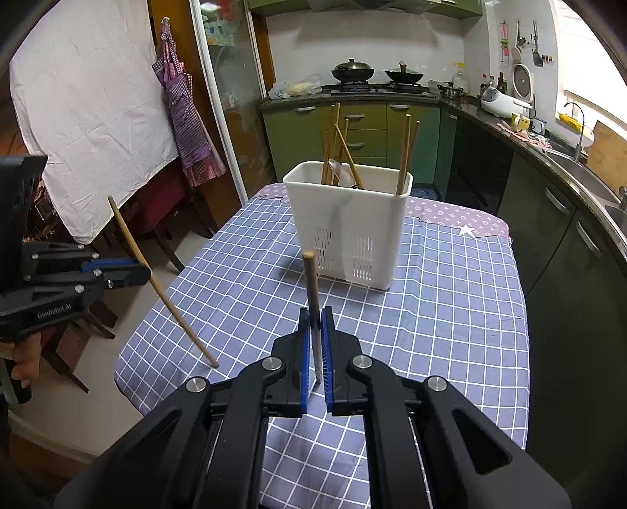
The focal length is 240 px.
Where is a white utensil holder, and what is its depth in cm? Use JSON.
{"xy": [348, 223], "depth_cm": 27.1}
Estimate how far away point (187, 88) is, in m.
0.867
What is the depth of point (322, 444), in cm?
20.0
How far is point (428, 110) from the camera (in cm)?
129.8
